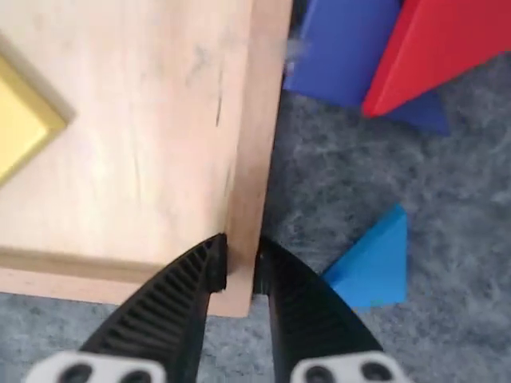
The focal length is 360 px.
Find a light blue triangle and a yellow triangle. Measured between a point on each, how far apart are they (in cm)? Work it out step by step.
Light blue triangle: at (370, 259), depth ~ 11.8 cm
Yellow triangle: at (20, 120), depth ~ 11.2 cm
Gap in the image plane ~ 11.9 cm
Depth gap = 11.8 - 11.2 = 0.6 cm
Distance = sqrt(gap in the image plane**2 + depth gap**2) = sqrt(11.9**2 + 0.6**2) = 11.9 cm
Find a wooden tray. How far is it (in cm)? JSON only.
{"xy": [258, 120], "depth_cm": 10.8}
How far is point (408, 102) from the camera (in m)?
0.102
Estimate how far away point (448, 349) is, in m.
0.138
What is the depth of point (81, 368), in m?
0.072
